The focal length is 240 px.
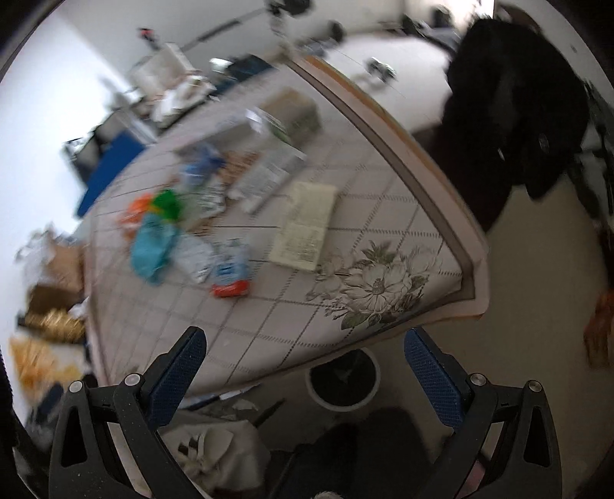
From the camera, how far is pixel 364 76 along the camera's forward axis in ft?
4.520

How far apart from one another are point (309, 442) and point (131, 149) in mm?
1591

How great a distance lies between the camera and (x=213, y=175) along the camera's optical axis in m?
0.442

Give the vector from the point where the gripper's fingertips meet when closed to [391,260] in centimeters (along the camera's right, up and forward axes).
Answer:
(12.2, 3.8, 19.4)

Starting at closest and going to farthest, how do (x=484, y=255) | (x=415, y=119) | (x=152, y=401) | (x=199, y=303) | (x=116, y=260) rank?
1. (x=152, y=401)
2. (x=484, y=255)
3. (x=199, y=303)
4. (x=116, y=260)
5. (x=415, y=119)

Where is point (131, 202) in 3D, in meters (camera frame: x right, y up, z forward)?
(-0.477, 0.163, 0.511)

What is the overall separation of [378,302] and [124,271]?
555 mm

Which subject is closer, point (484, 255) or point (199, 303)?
point (484, 255)

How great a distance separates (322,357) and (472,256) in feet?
0.912

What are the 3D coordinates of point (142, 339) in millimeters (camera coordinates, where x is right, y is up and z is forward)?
(-342, -164, 394)

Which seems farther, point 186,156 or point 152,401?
point 186,156

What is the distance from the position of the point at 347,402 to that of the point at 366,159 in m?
0.720

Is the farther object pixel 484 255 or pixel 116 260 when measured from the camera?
pixel 116 260

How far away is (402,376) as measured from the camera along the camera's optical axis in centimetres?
87.1

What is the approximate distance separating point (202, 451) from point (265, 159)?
813mm

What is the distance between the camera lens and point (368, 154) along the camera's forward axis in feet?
1.223

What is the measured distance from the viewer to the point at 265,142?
434 millimetres

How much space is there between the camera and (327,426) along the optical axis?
89.0 centimetres

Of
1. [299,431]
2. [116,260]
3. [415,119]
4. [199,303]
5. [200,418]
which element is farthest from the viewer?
[415,119]

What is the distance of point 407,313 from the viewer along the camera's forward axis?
0.312 m

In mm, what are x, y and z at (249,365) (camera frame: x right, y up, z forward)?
(-84, -161, 333)

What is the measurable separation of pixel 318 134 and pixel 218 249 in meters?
0.280

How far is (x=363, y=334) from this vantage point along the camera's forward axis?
0.323m

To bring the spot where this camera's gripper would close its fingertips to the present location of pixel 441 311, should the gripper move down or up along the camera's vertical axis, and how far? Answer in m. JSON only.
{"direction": "down", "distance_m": 0.043}

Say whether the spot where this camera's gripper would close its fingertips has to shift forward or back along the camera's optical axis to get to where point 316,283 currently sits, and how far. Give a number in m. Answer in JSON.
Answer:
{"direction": "forward", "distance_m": 0.211}

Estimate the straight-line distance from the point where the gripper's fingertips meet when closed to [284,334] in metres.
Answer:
0.216

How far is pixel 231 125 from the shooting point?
1.384ft
